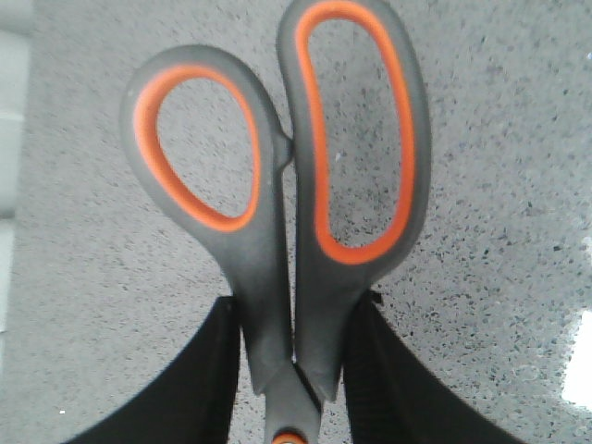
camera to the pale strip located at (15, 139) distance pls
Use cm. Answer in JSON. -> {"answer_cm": 39.9}
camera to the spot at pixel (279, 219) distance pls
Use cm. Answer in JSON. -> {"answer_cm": 10.9}
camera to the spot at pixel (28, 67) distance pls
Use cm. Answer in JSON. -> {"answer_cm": 38.9}
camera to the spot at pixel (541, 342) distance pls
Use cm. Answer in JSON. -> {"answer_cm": 24.3}
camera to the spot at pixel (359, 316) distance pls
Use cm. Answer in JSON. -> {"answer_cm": 10.4}
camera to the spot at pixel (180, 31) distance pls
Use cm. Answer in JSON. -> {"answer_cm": 32.6}
